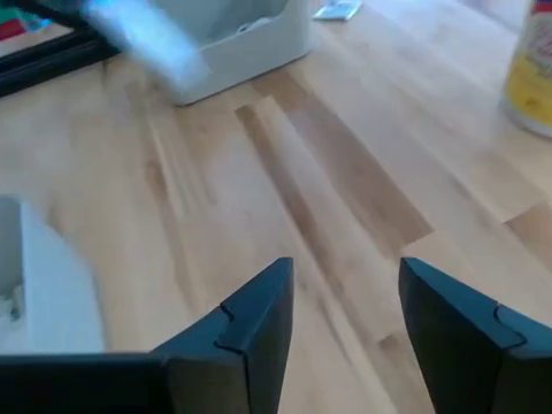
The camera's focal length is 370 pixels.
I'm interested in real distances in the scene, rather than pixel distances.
How far apart, point to point, are pixel (328, 79) and pixel (245, 216)? Roughly is fine. Spell it out.
=> nineteen centimetres
How far back from the lens is pixel (174, 304)? Roughly is fine. Spell it out.
=> twenty-eight centimetres
How far would I have to move to get from pixel (297, 52) to pixel (174, 304) in a straight line? Roughly is fine. Spell it out.
=> thirty centimetres
So how far away from us is pixel (245, 216) in this picture? Roughly is fine. Spell it out.
=> thirty-one centimetres
What depth does the camera see pixel (328, 79) at? Roughly is fine. Spell it out.
=> forty centimetres
the depth at pixel (55, 239)? Roughly is fine. Spell it out.
=> twenty-seven centimetres
